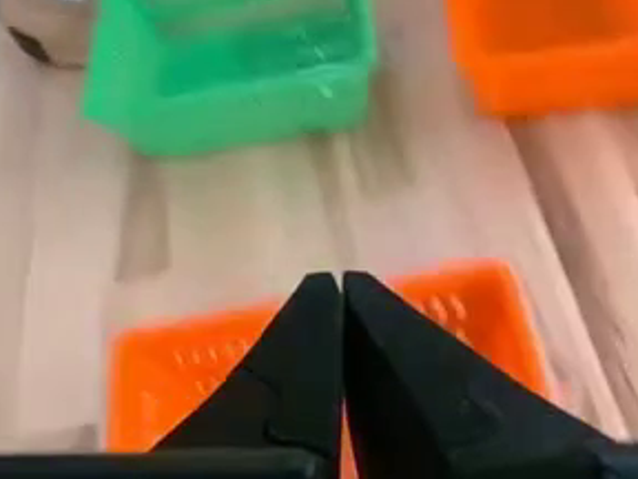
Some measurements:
### depth from camera for the spot at pixel <125, 251>
In metres, please.
I'd say 0.387 m.

### What's the extra depth of the spot at pixel <419, 94> beyond the spot at pixel <623, 240>? In metres, please.
My estimate is 0.065 m.

### Please compute the straight-line distance between the spot at pixel <209, 156> and the spot at pixel <508, 41>. In metres, please.
roughly 0.181 m

### Say the depth of the spot at pixel <209, 156>. In metres, please.
It's roughly 0.407 m from the lens.

### Quick one: depth of the spot at pixel <448, 198>? In metres, please.
Roughly 0.362 m from the viewpoint.

### How far is the spot at pixel <623, 240> to the spot at pixel <364, 187>? In metres, please.
I get 0.124 m.

### please estimate depth for the spot at pixel <364, 187>
In metres, please.
It's 0.376 m away.

### For this image, determine the depth of the spot at pixel <508, 41>. In metres, please.
Roughly 0.403 m from the viewpoint.

